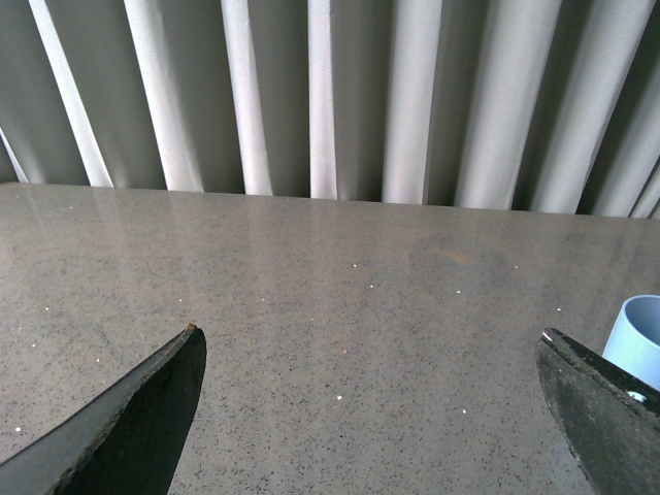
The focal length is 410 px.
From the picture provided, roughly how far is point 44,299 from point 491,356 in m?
0.523

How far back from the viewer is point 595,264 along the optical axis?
571 mm

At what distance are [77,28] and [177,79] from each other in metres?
0.164

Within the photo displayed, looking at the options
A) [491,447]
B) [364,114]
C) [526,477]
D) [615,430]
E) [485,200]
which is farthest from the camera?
[485,200]

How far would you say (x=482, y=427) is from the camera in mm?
351

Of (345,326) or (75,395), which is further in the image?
(345,326)

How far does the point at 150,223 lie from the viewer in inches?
26.48

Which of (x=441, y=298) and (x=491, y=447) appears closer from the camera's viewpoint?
(x=491, y=447)

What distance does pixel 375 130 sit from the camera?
692 millimetres

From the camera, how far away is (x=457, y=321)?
466 millimetres

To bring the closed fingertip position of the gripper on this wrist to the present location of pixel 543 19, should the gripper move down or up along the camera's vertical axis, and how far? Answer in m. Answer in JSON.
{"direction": "up", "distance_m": 0.330}

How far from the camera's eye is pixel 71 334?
445 millimetres

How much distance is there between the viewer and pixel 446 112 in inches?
25.34

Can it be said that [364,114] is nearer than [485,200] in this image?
Yes

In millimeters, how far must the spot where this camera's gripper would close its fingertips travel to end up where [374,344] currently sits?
342

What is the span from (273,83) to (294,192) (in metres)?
0.199

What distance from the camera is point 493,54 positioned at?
58.3cm

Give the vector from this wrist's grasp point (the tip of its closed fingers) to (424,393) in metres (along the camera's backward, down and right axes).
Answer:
(-0.279, 0.109, 0.079)

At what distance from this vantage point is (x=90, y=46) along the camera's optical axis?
639 mm

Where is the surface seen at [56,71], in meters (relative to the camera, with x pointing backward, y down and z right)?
(-0.655, -0.292, -0.439)

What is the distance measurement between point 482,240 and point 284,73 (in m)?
0.400

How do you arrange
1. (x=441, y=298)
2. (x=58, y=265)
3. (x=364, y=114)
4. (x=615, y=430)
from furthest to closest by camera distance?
(x=364, y=114), (x=58, y=265), (x=441, y=298), (x=615, y=430)

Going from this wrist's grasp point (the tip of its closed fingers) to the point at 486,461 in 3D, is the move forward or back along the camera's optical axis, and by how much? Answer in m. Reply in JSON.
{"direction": "forward", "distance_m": 0.224}

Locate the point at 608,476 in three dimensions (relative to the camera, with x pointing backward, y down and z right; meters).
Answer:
(-0.077, 0.042, 0.053)

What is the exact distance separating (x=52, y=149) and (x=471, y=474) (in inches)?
34.13

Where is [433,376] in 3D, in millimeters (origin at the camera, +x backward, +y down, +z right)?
(-397, 120, 101)

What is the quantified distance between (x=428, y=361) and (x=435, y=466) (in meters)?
0.111
